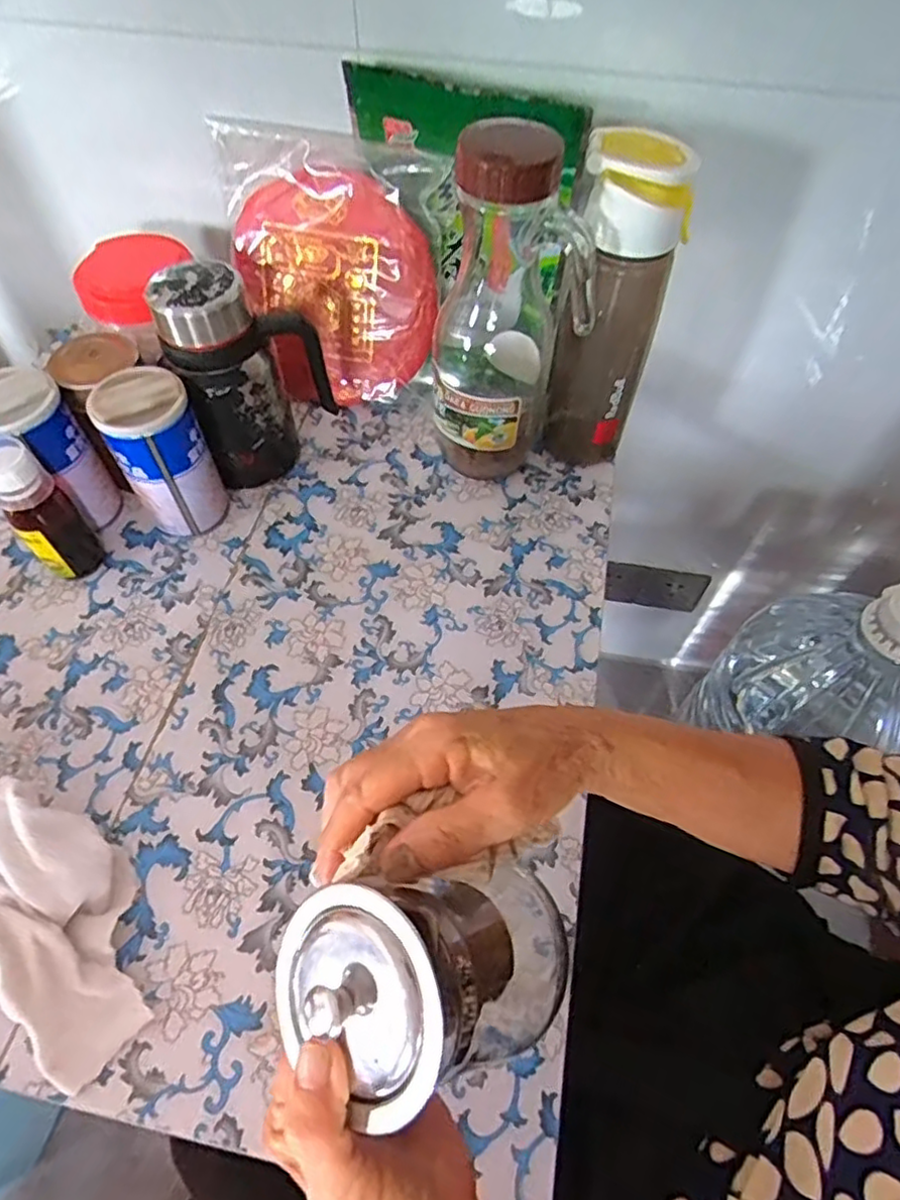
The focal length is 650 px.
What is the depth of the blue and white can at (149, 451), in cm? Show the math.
Opposite edges: (121, 370), (202, 534)
True span ≈ 14.1 cm
Apparent span = sqrt((202 - 121)^2 + (534 - 370)^2) = 183 px
Depth = focal length * true span / apparent span = 650 * 14.1 / 183 = 50.1 cm
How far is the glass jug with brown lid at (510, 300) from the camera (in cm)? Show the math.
Opposite edges: (539, 123), (496, 479)
True span ≈ 27.4 cm
Apparent span = sqrt((539 - 496)^2 + (479 - 123)^2) = 359 px
Depth = focal length * true span / apparent span = 650 * 27.4 / 359 = 49.6 cm
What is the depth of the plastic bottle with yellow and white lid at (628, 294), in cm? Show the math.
Opposite edges: (647, 127), (583, 465)
True span ≈ 26.7 cm
Apparent span = sqrt((647 - 583)^2 + (465 - 127)^2) = 344 px
Depth = focal length * true span / apparent span = 650 * 26.7 / 344 = 50.5 cm
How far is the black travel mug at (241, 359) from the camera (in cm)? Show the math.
Opposite edges: (184, 262), (289, 472)
True span ≈ 19.0 cm
Apparent span = sqrt((289 - 184)^2 + (472 - 262)^2) = 235 px
Depth = focal length * true span / apparent span = 650 * 19.0 / 235 = 52.6 cm
